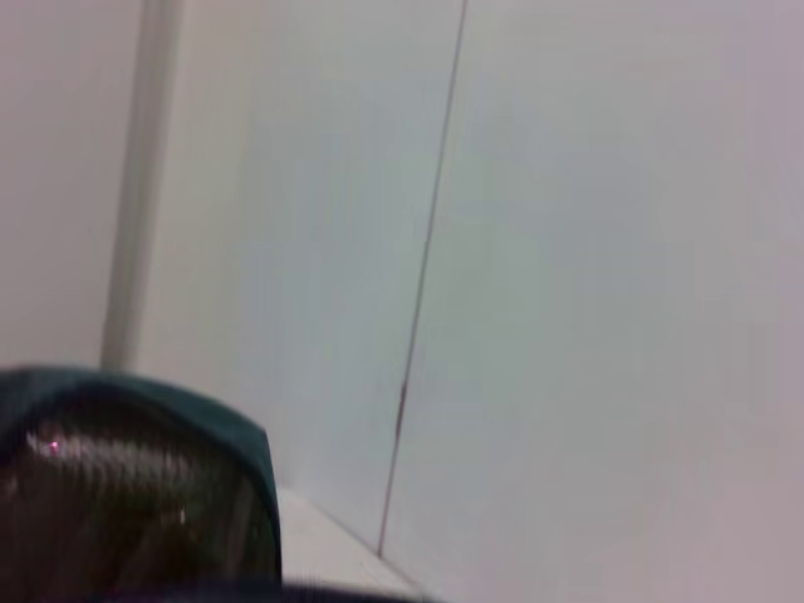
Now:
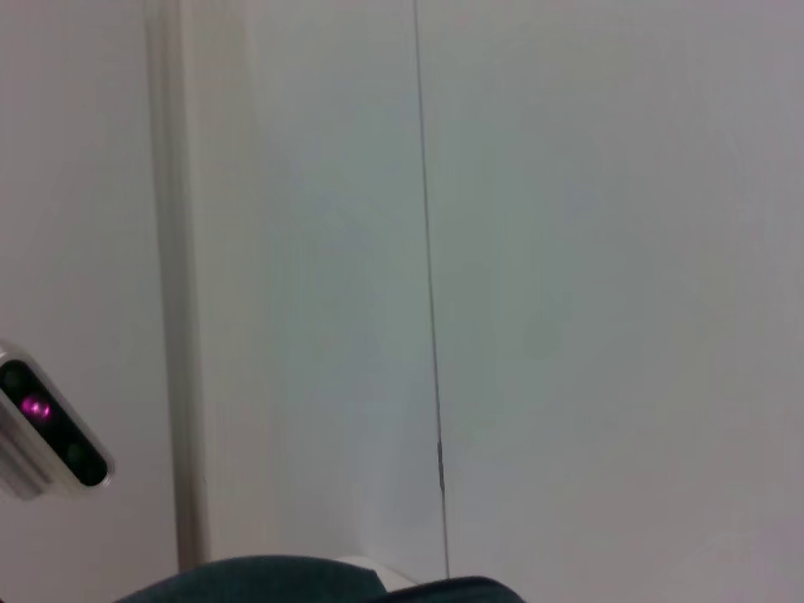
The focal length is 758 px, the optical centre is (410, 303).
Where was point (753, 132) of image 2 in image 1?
out of view
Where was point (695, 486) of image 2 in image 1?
[693, 479]
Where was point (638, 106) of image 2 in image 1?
[731, 19]
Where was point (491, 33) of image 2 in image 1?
out of view
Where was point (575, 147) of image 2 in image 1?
[638, 59]
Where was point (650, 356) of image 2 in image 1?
[673, 320]
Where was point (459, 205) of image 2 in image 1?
[474, 109]
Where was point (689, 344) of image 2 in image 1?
[726, 315]
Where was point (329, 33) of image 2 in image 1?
out of view
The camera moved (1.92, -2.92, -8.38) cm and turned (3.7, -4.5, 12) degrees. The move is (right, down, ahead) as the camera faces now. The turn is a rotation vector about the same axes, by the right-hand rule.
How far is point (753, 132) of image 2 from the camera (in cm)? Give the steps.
In image 1: out of view, so can't triangulate
Estimated depth: about 39.6 cm
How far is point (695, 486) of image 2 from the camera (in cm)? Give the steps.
In image 1: (693, 479)
Lens distortion: small
With the camera's turn undone = (693, 479) rotated by (-3.7, 4.5, -12) degrees = (805, 466)
Shift in x = 805 - 695 = 110 px
Pixels from centre = 805 - 410 = 395 px
Depth = (focal length * move right - pixels from centre * move ahead) / shift = (758 * 1.92 - 395 * (-8.38)) / 110 = (1455.36 - (-3310.1)) / 110 = 4765.46 / 110 = 43.3 cm
